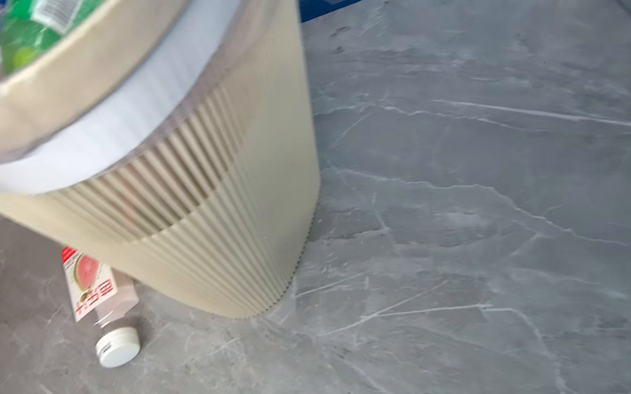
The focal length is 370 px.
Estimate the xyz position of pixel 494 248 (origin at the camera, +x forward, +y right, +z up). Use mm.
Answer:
(359, 144, -41)

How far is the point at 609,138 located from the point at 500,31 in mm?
158

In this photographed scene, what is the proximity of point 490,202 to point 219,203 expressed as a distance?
0.896 ft

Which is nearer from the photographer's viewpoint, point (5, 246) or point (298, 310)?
point (298, 310)

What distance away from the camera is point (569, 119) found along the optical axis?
1.346 feet

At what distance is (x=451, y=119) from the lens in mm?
431

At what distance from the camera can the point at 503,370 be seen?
31.4 centimetres

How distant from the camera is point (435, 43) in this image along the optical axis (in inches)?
19.17

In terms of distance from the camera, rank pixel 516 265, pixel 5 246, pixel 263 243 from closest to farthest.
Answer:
pixel 263 243, pixel 516 265, pixel 5 246

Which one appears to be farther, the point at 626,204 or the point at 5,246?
the point at 5,246

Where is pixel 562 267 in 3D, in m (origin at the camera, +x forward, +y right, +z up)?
(0.346, 0.185, -0.052)

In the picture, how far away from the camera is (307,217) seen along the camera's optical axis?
1.233 feet

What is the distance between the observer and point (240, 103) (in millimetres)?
183

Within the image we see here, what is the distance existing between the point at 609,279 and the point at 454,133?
0.541 feet

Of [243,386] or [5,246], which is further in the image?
[5,246]

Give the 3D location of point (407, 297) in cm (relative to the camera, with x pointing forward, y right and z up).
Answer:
(34.7, 7.4, -8.2)

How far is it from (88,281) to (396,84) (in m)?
0.401

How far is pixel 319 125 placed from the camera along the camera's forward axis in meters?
0.456

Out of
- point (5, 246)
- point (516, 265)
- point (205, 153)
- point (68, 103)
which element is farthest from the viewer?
point (5, 246)

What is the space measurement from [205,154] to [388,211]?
25.3 centimetres

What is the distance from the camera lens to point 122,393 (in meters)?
0.331

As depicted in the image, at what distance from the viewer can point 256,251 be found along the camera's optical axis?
264 millimetres

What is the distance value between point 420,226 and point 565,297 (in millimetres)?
110
